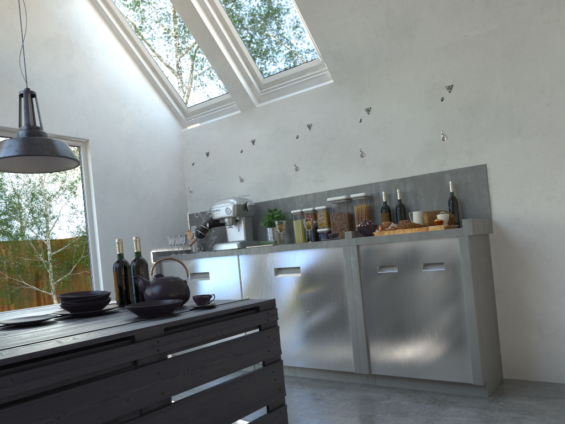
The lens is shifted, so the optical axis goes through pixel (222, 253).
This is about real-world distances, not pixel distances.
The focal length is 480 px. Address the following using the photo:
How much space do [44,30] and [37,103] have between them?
2.10 metres

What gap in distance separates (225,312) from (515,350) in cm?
242

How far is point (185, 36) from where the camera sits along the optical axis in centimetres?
441

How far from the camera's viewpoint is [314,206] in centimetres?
417

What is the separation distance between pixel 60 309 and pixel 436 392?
2399 millimetres

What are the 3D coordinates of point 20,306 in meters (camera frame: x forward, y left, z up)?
(3.74, 1.57, -0.41)

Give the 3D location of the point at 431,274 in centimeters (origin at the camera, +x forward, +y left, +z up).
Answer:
(306, -132, -13)

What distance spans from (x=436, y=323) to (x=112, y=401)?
233cm

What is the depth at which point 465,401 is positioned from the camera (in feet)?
9.60

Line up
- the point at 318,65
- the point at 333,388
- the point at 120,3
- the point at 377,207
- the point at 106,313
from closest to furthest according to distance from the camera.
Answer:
the point at 106,313 < the point at 333,388 < the point at 377,207 < the point at 318,65 < the point at 120,3

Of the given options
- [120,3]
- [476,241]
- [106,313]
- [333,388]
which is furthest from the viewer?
[120,3]

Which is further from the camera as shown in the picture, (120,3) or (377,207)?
(120,3)

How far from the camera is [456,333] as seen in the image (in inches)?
118

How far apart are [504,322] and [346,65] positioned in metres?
2.23

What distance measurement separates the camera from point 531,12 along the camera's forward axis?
3.08 meters

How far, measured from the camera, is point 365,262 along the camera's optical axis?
3339 mm

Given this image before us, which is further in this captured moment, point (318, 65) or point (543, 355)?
point (318, 65)

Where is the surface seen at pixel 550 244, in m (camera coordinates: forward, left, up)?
(3.10, -2.11, 0.05)

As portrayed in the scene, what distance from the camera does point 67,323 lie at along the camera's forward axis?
6.31ft

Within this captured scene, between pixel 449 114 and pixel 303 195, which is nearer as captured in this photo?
pixel 449 114

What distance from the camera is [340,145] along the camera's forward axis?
13.1 ft

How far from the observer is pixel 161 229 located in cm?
483

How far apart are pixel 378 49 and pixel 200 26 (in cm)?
147
